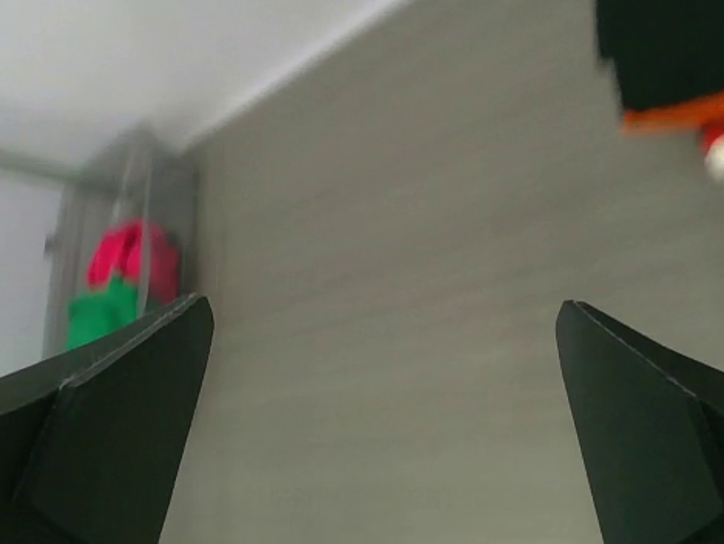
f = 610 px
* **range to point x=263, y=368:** 27 inches
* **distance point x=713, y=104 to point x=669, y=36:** 2 inches
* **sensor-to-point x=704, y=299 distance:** 14 inches
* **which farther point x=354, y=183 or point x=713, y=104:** Point x=354, y=183
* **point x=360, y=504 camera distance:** 22 inches
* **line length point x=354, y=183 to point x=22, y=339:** 24 inches
